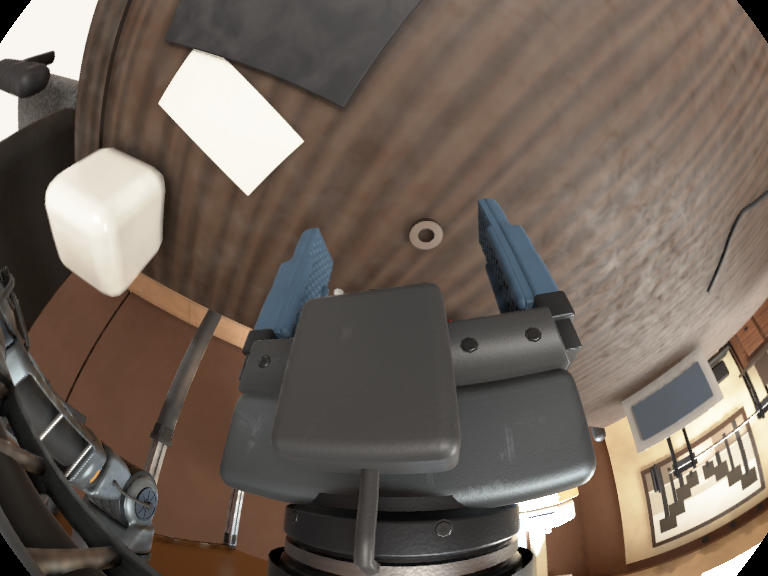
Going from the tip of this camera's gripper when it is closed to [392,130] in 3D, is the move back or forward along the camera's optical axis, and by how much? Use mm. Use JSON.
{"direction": "forward", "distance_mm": 89}

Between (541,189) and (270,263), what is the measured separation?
1.207 ft

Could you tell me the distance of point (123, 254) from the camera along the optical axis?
0.703 feet

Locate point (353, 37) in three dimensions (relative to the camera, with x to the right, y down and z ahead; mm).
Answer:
(-27, -224, 172)

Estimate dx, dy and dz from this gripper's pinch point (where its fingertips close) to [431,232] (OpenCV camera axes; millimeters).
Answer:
(49, -35, 171)

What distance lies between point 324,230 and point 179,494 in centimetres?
187.6

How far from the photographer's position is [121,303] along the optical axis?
1435mm

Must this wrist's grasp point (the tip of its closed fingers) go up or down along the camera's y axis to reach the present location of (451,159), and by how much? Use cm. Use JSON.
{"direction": "up", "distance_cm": 10.3}

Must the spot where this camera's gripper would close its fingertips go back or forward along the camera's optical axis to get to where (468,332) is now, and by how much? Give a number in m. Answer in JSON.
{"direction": "back", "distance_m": 0.085}

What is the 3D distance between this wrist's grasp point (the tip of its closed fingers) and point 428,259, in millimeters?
205

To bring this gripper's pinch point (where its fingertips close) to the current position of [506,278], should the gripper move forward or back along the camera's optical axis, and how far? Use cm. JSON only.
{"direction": "back", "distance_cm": 5.8}

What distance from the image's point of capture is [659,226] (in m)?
0.279

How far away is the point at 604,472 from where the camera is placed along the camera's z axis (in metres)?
2.651

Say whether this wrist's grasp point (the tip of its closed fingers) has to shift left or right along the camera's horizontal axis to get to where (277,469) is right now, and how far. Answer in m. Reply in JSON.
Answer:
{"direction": "left", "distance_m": 0.035}

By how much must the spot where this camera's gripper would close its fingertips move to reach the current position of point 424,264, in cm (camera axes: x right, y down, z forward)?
(4.4, 0.1, 20.5)

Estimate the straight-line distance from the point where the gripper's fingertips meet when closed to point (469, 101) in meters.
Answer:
0.179

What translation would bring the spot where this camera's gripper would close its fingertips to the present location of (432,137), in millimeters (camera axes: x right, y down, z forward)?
(40, -120, 92)

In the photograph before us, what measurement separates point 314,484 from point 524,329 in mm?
65

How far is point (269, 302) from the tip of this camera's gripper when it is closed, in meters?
0.082

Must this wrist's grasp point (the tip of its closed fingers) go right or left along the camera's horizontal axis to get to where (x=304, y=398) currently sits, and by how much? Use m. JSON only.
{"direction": "left", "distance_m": 0.023}
